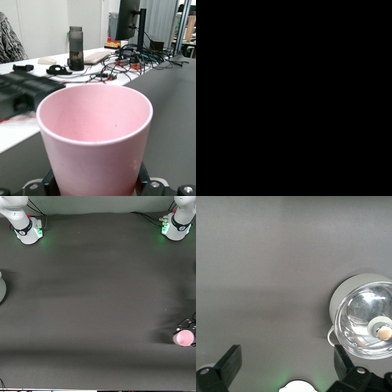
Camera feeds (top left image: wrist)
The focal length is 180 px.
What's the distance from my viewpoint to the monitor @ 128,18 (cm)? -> roughly 105.4 centimeters
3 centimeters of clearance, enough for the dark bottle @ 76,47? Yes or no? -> no
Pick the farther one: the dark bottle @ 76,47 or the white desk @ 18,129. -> the dark bottle
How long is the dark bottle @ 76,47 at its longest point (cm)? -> roughly 21.1 centimeters
